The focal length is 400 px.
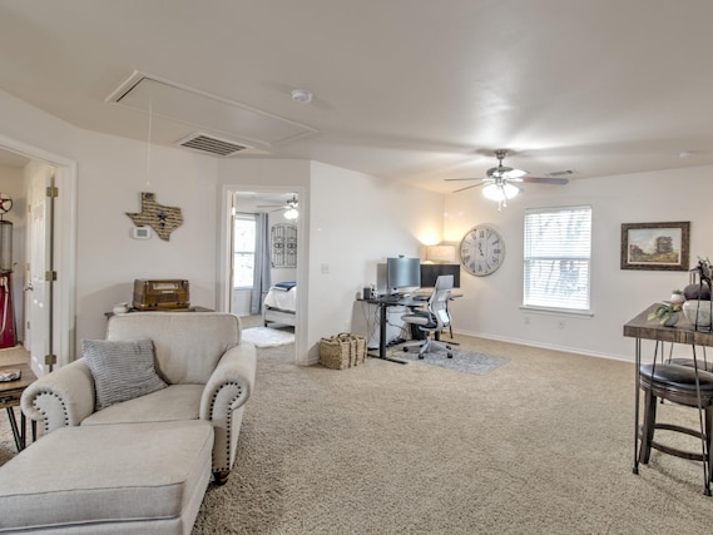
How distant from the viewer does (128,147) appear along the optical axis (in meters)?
3.92

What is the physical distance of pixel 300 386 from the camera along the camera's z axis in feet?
13.0

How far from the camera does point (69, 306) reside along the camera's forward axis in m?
3.61

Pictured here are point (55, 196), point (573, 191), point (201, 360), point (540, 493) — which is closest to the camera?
point (540, 493)

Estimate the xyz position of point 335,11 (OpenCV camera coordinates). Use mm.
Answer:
(-97, -1173, 1856)

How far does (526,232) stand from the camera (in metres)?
5.92

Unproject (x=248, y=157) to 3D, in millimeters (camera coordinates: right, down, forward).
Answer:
(-1202, -1232, 4530)

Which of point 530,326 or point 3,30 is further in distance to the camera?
point 530,326

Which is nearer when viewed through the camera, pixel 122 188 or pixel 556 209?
pixel 122 188

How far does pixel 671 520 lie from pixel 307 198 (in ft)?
13.1

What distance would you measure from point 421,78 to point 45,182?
352cm

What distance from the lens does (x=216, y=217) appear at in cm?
452

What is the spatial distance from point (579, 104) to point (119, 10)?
2858 mm

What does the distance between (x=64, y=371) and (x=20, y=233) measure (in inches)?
181

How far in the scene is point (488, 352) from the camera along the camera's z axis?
5372 millimetres

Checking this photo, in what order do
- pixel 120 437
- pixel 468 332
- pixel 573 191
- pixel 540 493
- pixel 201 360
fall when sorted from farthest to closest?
pixel 468 332
pixel 573 191
pixel 201 360
pixel 540 493
pixel 120 437

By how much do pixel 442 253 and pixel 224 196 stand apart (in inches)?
133

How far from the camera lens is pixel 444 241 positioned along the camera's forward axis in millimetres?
6828

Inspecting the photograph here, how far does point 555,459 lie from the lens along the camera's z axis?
2.60 meters

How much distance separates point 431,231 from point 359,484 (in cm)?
481

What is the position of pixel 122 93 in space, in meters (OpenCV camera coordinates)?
(-1.60, -1.19, 2.78)

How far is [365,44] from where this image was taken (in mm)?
2138

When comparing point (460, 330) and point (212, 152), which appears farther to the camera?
point (460, 330)
